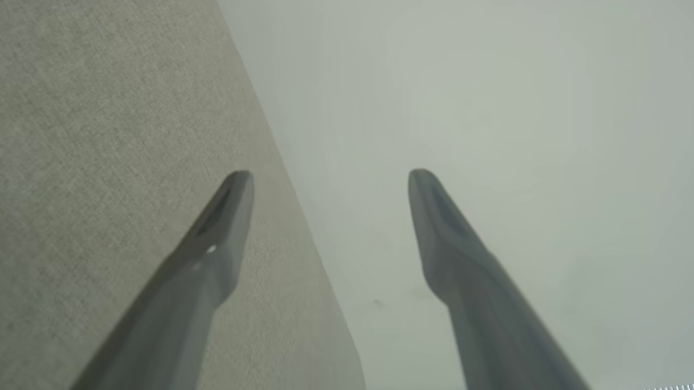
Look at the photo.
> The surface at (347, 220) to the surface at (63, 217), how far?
0.651 m
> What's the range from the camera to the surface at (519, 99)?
0.631 m
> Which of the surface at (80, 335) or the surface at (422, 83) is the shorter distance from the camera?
the surface at (80, 335)
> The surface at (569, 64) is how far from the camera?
0.593 m
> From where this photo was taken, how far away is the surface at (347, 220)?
0.808 m
